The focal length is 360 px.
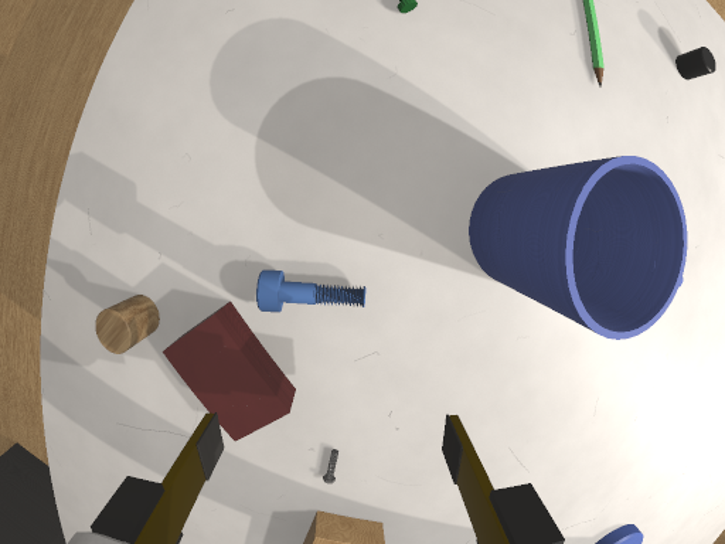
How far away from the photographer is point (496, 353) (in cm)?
21.7

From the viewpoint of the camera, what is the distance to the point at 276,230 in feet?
0.648

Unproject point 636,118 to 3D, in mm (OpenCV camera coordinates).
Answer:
(199, -112, 193)

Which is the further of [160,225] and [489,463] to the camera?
[489,463]

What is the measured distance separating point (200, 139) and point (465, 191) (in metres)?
0.157

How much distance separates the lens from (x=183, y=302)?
0.202m

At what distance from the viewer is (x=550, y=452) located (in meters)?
0.235

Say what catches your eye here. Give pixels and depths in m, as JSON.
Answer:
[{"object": "bolt", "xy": [300, 292], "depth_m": 0.187}, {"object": "cylinder", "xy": [126, 323], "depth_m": 0.166}, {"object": "pencil", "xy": [594, 40], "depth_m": 0.176}, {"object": "block", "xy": [231, 373], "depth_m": 0.181}, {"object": "mug", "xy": [608, 241], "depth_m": 0.159}]

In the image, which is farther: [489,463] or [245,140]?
[489,463]

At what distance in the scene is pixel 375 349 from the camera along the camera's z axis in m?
0.212

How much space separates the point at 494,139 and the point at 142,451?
33.2 cm

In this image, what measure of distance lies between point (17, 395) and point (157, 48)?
1539 mm

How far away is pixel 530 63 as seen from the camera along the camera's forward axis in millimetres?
185

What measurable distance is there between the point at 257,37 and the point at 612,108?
0.238 m

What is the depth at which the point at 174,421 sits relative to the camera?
217 millimetres

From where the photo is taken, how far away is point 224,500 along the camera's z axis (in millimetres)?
231

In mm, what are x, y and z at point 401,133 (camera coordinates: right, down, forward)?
(22, -77, 191)

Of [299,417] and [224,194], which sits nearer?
[224,194]
